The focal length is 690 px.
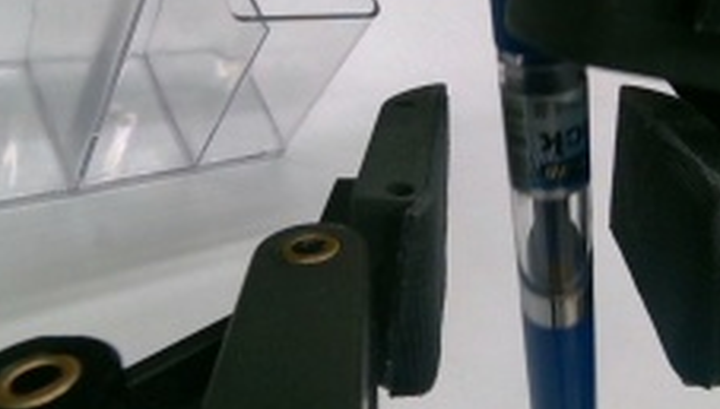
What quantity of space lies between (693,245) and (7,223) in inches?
8.68

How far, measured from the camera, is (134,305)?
0.796 feet

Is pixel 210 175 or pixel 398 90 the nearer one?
pixel 210 175

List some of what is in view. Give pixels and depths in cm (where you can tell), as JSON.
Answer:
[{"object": "blue pen", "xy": [550, 236], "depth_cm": 10.0}, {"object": "clear rigid plastic divided organizer", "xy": [96, 30]}]

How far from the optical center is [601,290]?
0.342 metres

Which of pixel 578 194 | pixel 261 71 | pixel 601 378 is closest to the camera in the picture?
pixel 578 194

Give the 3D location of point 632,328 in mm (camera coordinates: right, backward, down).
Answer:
(139, -339, 64)

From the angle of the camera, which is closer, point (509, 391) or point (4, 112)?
point (4, 112)

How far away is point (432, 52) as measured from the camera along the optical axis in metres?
0.382

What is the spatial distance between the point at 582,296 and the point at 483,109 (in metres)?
0.291

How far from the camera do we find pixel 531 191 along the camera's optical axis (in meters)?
0.096

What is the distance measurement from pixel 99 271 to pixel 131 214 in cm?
2.4

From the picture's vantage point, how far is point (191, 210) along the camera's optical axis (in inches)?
10.59

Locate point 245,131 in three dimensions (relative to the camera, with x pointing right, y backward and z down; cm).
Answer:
(-4.1, -26.6, -2.8)

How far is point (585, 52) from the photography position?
7.0 cm

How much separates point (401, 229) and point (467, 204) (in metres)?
0.259

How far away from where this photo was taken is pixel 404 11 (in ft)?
1.280

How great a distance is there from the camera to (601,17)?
68mm
